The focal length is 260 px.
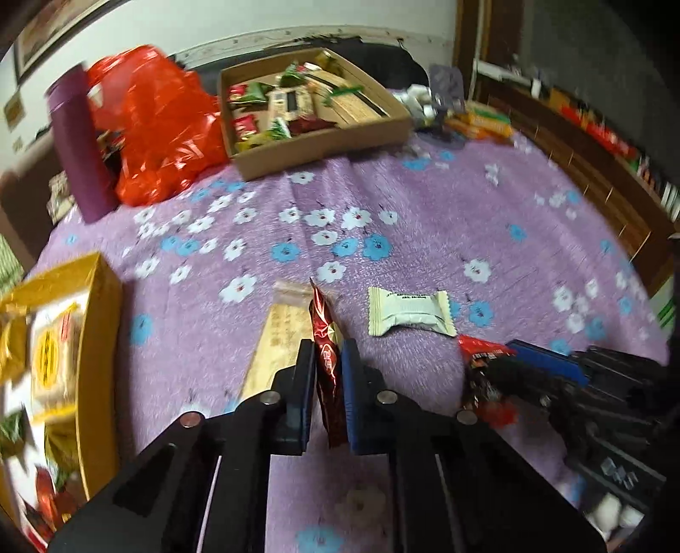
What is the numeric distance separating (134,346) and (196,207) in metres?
0.15

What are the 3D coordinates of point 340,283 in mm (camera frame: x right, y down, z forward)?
(9, 3, 183)

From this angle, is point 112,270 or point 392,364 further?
point 112,270

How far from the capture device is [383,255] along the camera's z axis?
7.72 inches

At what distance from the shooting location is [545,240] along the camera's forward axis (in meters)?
0.21

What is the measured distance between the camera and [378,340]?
158 mm

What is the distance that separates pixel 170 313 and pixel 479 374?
0.694 feet

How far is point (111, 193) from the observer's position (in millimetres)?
250

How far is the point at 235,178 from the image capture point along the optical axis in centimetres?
26.6

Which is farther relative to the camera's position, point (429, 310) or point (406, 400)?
point (429, 310)

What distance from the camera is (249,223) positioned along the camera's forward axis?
221mm

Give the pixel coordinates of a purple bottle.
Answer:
[79,144]

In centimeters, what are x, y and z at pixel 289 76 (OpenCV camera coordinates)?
(-5.7, -30.1, 30.1)

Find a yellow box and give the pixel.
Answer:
(97, 340)

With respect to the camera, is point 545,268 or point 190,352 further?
point 545,268

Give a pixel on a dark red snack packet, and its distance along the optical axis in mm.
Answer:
(325, 340), 124 mm

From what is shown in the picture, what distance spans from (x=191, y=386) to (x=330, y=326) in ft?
0.32

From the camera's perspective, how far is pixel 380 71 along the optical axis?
1065 millimetres

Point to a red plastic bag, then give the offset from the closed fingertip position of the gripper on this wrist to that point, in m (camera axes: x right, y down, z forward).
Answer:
[162, 123], offset (-0.194, -0.216, 0.091)

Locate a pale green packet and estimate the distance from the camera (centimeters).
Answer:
[408, 313], 15.2 centimeters

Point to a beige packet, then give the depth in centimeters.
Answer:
(278, 340), 15.0 centimeters

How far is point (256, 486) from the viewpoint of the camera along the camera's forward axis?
4.6 centimetres

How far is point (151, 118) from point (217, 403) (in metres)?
0.30
